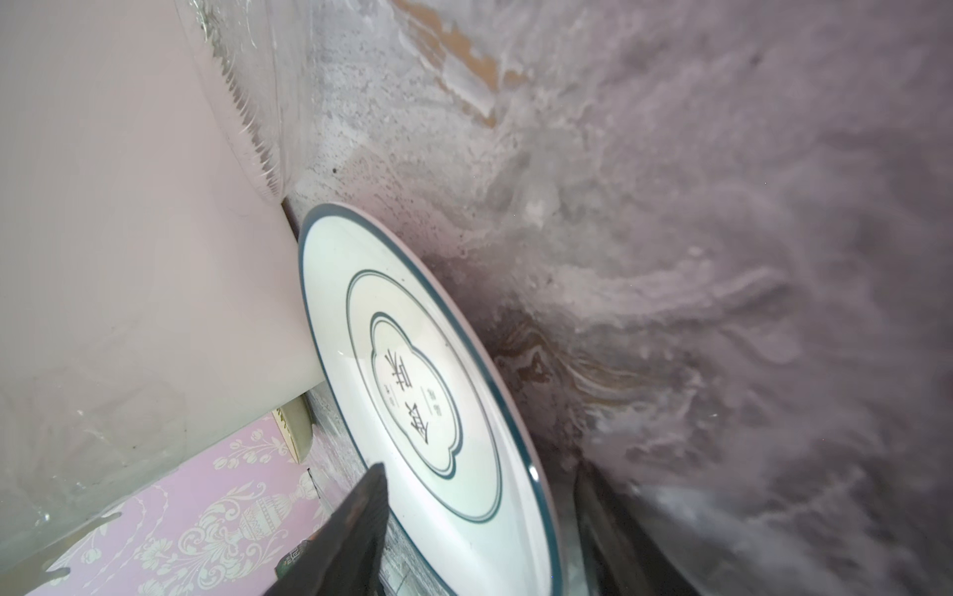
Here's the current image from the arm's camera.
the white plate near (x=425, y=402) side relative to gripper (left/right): Left.
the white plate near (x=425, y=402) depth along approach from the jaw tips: 4.6 cm.
